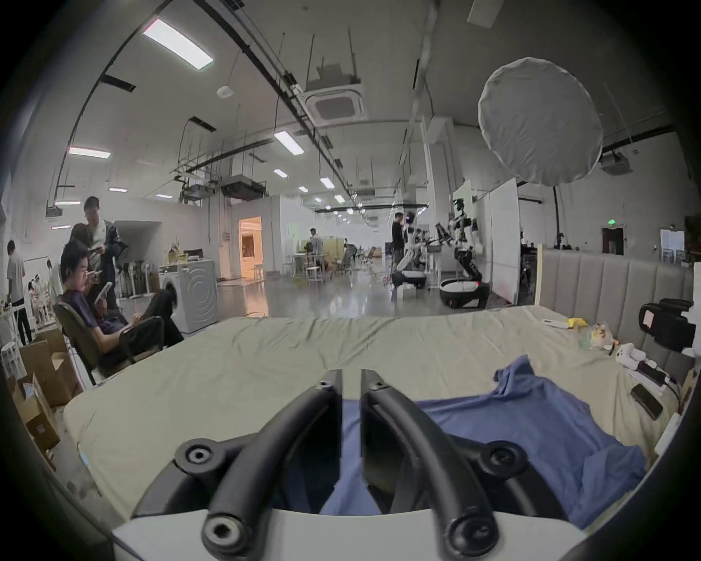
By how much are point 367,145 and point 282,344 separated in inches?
292.25

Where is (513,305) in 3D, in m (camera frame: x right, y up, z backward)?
(2.249, -0.344, -2.297)

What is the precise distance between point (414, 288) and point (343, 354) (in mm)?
3031

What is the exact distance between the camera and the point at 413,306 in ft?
9.984

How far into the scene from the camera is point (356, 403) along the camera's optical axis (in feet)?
1.493

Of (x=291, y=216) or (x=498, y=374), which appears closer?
(x=498, y=374)

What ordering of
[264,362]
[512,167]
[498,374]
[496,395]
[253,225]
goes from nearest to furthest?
[496,395] → [498,374] → [264,362] → [512,167] → [253,225]

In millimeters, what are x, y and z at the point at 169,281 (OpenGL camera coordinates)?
(-2140, -4, -1851)

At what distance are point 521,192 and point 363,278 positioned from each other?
7873mm

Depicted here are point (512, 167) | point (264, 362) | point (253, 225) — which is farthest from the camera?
point (253, 225)

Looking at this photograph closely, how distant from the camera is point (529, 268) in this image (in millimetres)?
3129

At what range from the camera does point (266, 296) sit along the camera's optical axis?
4.297 meters

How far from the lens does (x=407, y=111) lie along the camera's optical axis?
14.506 ft

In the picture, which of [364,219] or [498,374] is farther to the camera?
[364,219]

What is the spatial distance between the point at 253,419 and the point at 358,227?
23.478ft

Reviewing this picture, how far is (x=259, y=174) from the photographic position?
21.026ft

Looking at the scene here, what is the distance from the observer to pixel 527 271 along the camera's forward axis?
315.8 cm

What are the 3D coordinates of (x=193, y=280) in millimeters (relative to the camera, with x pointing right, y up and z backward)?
(-1863, 9, -2005)

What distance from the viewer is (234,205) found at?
22.129 feet

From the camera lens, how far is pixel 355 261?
22.745 feet

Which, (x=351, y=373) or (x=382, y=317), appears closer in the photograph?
(x=351, y=373)

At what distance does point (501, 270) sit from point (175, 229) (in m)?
8.633

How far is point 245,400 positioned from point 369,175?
26.775ft
